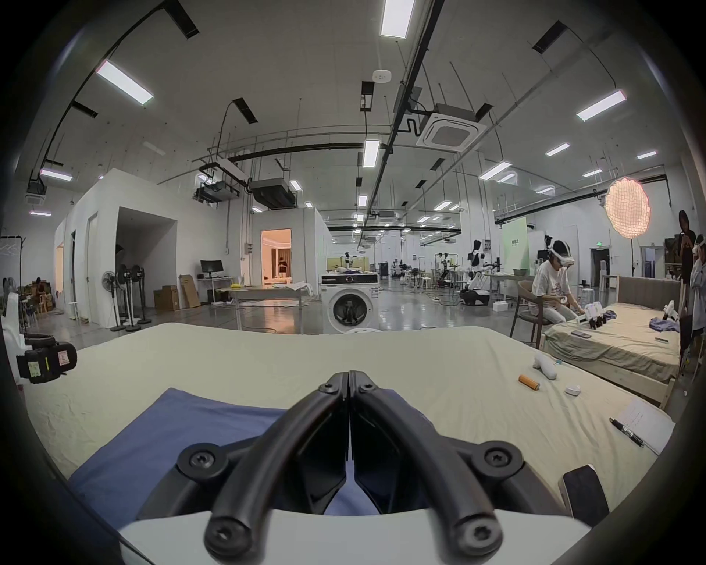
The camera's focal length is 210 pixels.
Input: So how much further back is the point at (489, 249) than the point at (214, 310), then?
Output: 1.77m
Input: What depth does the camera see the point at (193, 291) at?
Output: 4.60m
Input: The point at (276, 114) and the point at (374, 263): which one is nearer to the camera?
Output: the point at (276, 114)
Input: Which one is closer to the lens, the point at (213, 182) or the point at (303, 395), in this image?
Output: the point at (303, 395)
